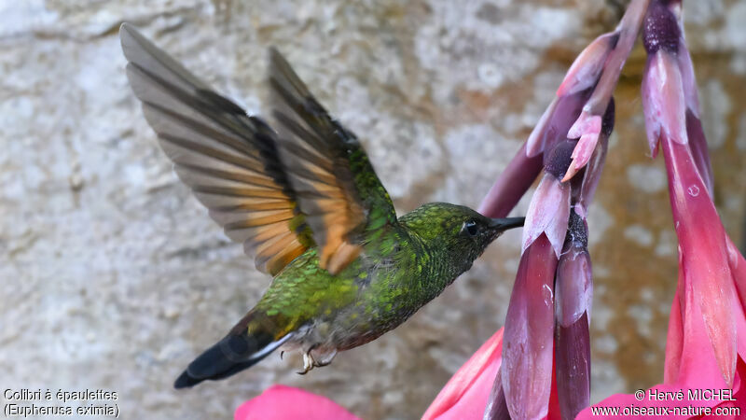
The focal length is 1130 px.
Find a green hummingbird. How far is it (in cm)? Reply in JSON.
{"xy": [301, 217], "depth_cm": 29.5}
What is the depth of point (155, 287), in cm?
36.5
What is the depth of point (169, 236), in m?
0.364
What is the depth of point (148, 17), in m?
0.354
